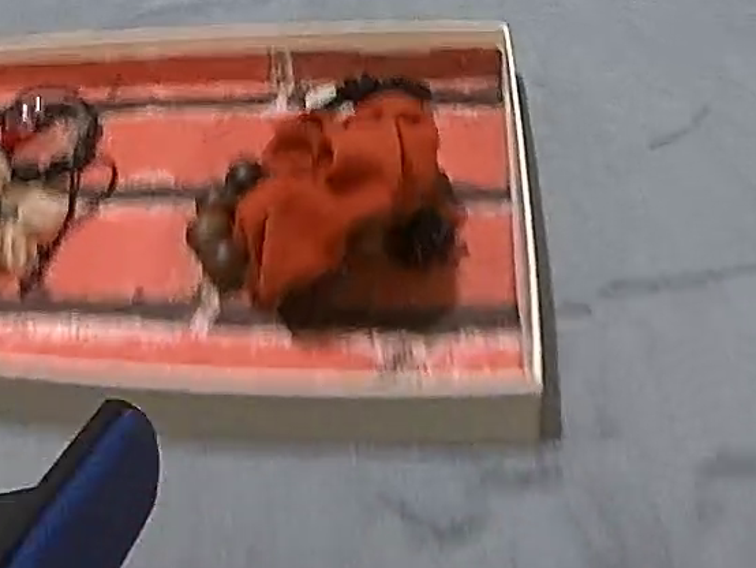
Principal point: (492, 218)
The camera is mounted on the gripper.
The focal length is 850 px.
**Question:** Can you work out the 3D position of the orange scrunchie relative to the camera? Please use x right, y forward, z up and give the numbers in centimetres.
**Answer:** (-5.0, 30.3, 0.2)

